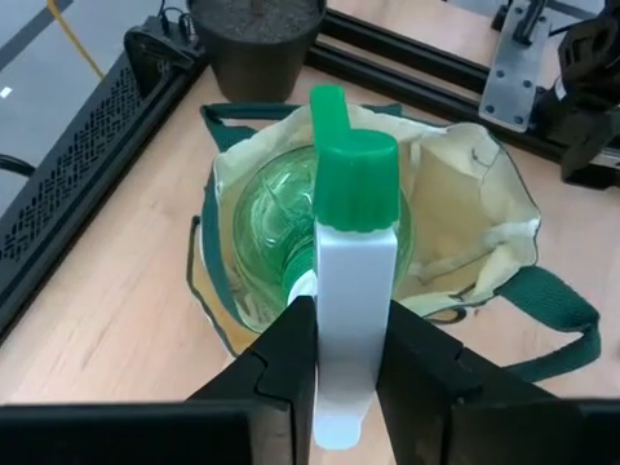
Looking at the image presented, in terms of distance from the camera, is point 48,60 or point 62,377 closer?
point 62,377

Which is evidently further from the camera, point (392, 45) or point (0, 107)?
point (0, 107)

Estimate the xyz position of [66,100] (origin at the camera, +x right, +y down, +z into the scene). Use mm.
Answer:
(-842, -457, 1414)

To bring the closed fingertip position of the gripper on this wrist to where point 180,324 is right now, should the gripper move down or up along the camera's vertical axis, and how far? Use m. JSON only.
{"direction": "down", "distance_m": 0.053}

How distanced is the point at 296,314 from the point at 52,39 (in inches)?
74.25

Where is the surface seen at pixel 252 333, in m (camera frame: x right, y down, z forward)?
(-0.028, 0.049, 0.200)

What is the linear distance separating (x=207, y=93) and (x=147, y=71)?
0.066m

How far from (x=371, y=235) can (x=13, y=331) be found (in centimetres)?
34.0

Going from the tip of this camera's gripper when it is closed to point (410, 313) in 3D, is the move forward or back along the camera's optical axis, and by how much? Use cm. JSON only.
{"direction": "back", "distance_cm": 1.7}

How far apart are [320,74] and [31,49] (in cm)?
155.8

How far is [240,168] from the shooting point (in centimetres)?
22.7

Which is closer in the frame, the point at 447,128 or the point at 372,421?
the point at 447,128

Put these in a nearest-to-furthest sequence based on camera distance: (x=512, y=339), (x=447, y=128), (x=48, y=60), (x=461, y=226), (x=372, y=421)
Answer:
(x=447, y=128), (x=461, y=226), (x=372, y=421), (x=512, y=339), (x=48, y=60)

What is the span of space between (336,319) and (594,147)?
21.8cm

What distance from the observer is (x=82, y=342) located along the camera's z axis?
311 millimetres

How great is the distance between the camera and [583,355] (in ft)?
0.677

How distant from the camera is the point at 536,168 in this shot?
0.430 metres

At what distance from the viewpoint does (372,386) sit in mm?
94

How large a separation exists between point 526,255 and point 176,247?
262 millimetres

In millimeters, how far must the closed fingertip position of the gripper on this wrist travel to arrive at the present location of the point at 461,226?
196

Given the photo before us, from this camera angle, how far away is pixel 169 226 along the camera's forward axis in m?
0.359

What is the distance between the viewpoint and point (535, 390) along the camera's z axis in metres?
0.061

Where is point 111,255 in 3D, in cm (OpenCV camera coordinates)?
(-16.5, 1.9, 34.2)

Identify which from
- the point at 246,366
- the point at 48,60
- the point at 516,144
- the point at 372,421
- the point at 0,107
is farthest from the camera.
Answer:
the point at 48,60

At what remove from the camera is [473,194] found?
261 mm

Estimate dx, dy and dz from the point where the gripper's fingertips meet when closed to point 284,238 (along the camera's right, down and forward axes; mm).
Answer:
(-15, -18, 29)

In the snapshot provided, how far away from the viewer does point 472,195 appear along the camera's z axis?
262 millimetres
